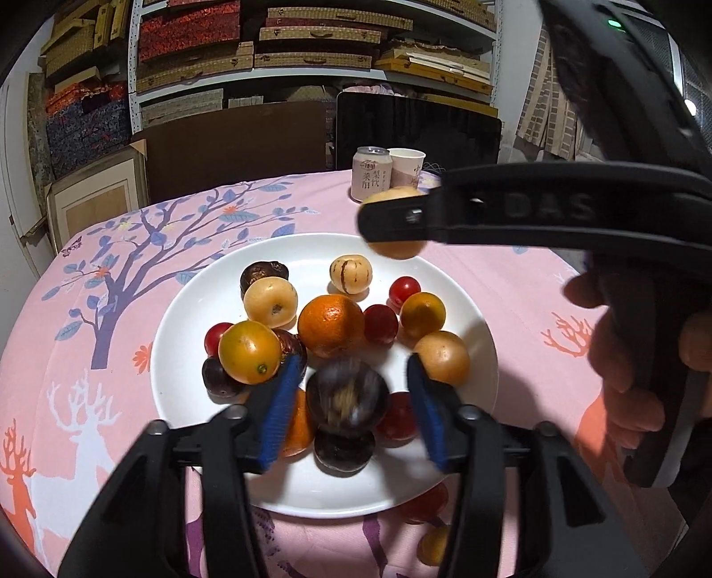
Q1. Could you estimate how far the dark mangosteen at pixel [347, 398] is from the camera? Reply in plain English.
A1. It's 125 mm away.

Q2. Could you estimate how far the pear at pixel [392, 249] is from the camera? Reply in plain English.
A2. It's 126 mm away.

Q3. Could you estimate how far pixel [539, 268] is from the camera? Reply in plain English.
A3. It's 321 mm away.

Q4. Could you estimate how far pixel [405, 503] is from the camera? Reply in plain English.
A4. It's 112 mm away.

Q5. Could you estimate how far pixel [540, 253] is from the camera? Reply in plain English.
A5. It's 347 mm away.

Q6. Could you estimate how far pixel [414, 206] is from the camera? Reply in plain English.
A6. It's 99 mm away.

